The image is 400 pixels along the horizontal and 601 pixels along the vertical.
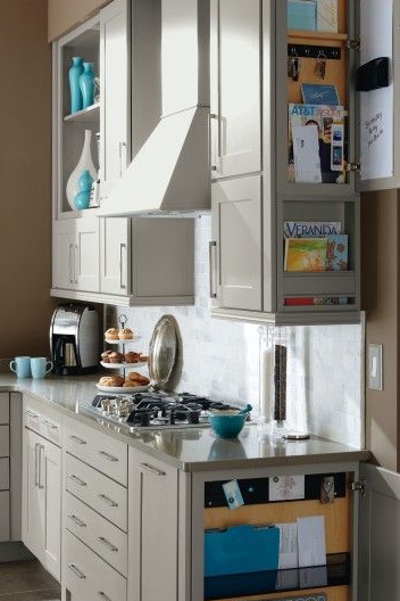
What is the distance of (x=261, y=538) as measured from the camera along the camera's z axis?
3.31m

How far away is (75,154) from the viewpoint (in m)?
5.87

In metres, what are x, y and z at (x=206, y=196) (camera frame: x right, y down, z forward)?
(0.02, -0.36, 3.91)

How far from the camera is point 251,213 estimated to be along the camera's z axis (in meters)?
3.50

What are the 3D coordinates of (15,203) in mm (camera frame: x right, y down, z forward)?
(-976, -513, 5919)

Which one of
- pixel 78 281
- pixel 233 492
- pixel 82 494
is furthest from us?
pixel 78 281

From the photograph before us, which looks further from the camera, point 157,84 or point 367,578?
point 157,84

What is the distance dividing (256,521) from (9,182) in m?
3.12

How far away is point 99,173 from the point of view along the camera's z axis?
16.8 feet

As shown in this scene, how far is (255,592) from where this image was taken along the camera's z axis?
3.31 meters

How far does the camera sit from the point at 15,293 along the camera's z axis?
5935mm

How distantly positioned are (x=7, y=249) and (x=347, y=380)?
287 cm

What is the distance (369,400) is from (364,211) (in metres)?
0.58

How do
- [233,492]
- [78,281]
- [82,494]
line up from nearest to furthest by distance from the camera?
1. [233,492]
2. [82,494]
3. [78,281]

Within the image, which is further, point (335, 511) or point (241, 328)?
point (241, 328)

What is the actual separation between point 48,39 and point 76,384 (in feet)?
6.19

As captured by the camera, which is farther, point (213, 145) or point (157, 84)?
point (157, 84)

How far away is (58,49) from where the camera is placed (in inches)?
230

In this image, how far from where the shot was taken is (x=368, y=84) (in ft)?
10.9

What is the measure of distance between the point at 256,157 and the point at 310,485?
103 centimetres

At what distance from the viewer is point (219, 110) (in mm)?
3732

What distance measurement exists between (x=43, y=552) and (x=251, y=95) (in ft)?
7.92

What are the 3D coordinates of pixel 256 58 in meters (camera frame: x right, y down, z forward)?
(0.17, -0.75, 3.46)
